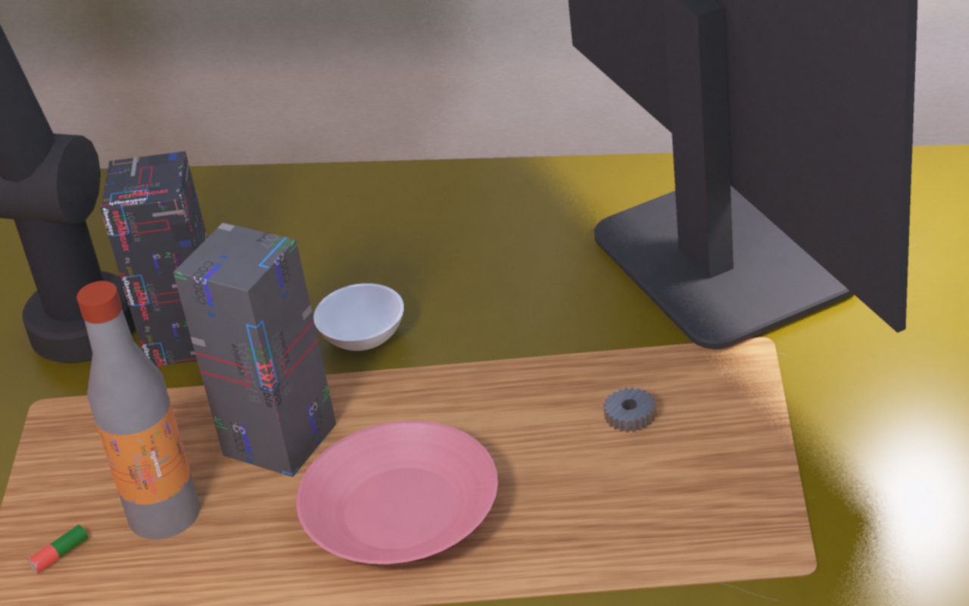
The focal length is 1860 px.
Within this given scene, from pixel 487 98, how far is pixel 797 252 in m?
0.454

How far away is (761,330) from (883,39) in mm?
372

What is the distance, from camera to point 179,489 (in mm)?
1491

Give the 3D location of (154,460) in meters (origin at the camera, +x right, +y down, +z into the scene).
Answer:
(-0.259, 0.123, 1.459)

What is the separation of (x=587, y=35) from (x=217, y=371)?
0.533 metres

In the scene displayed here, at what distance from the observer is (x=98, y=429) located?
1.453 meters

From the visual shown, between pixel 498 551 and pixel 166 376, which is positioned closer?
pixel 498 551

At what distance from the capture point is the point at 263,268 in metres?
1.446

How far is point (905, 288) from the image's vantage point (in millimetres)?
1429

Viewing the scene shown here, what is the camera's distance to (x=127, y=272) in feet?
5.310

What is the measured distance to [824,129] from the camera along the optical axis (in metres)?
1.442

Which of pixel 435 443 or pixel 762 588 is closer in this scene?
pixel 762 588

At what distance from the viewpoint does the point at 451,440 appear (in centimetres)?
153.3

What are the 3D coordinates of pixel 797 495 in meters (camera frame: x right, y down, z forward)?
(0.247, 0.151, 1.468)

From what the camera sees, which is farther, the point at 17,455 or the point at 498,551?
the point at 17,455

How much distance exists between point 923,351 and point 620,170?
1.290 feet

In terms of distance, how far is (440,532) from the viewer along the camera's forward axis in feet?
4.833
